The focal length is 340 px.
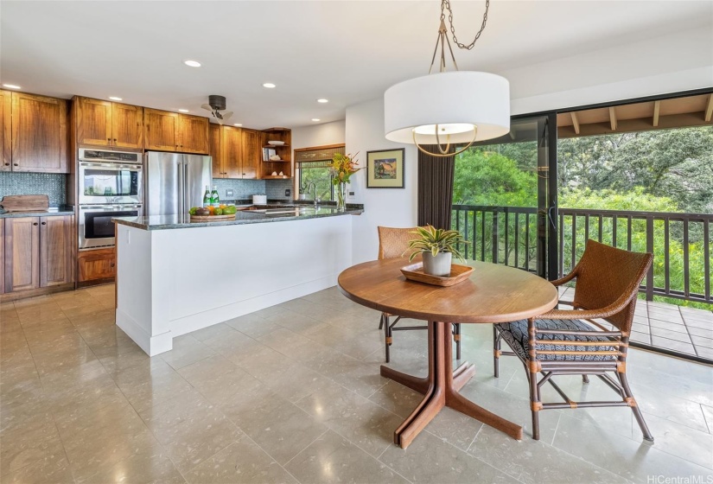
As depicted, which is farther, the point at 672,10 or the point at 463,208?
the point at 463,208

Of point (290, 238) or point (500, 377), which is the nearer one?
point (500, 377)

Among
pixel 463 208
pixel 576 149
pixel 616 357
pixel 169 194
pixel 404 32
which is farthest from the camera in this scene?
pixel 576 149

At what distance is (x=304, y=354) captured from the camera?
255cm

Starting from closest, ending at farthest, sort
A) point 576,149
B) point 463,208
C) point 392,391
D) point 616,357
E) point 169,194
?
point 616,357 < point 392,391 < point 463,208 < point 169,194 < point 576,149

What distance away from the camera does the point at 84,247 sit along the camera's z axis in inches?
174

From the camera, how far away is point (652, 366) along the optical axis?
7.96ft

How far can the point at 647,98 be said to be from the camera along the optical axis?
8.79 feet

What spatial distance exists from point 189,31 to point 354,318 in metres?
2.78

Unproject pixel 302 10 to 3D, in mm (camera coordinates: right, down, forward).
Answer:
(-372, -1578, 2312)

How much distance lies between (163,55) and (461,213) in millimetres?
3341

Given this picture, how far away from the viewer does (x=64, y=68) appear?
3338mm

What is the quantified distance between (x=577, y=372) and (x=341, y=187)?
379 cm

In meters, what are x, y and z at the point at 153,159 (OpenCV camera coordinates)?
(-2.92, -1.19, 4.86)

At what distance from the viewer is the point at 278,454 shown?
1.56 meters

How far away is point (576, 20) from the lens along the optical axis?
94.8 inches

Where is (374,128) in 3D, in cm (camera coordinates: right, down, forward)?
(24, -150, 448)

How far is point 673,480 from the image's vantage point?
1.41m

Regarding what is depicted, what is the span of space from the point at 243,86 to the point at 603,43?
3.53 m

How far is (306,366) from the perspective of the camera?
236cm

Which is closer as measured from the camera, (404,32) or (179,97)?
(404,32)

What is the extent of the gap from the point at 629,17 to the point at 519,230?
1.84 metres

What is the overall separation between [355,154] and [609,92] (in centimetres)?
285
